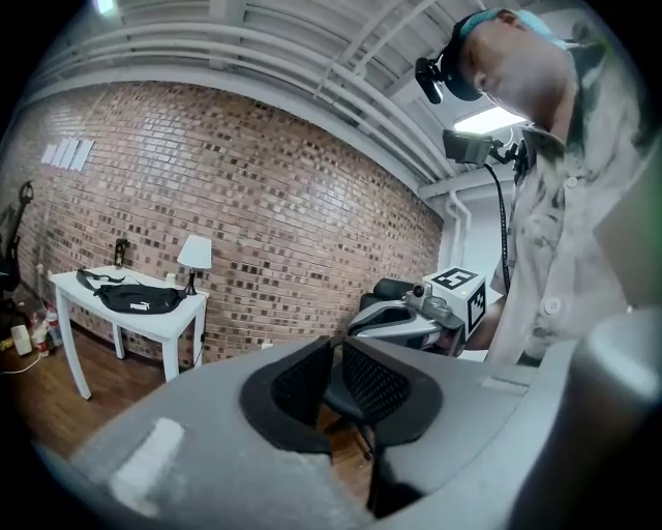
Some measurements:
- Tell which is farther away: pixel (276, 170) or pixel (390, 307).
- pixel (276, 170)
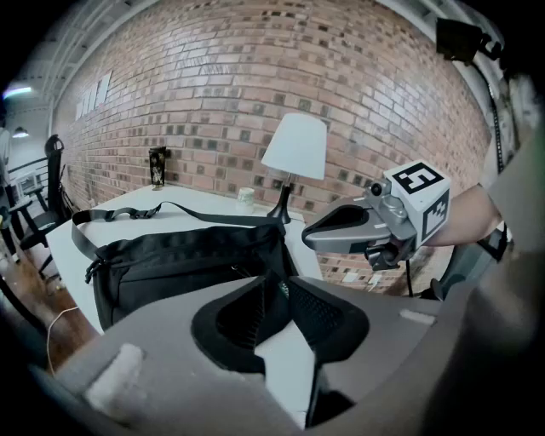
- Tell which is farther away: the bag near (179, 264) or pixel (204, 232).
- pixel (204, 232)
